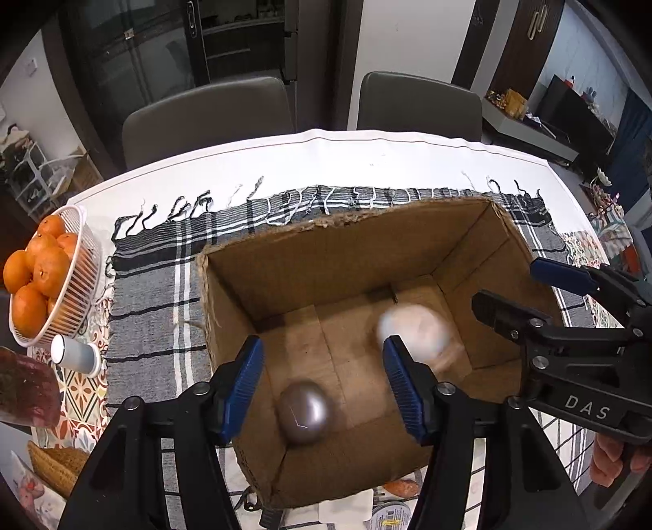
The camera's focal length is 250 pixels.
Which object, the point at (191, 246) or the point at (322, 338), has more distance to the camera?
The point at (191, 246).
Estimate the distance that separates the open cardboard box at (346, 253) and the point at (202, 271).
105 millimetres.
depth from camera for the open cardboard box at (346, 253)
188 millimetres.
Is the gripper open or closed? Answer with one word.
Open
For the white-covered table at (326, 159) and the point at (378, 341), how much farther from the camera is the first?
151 millimetres.
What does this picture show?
Black gripper arms with blue pads reach toward an open cardboard box holding two rounded objects, on a table with a white cover, a striped grey cloth and a basket of orange fruit.
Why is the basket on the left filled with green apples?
It isn't; the basket on the left holds orange fruit.
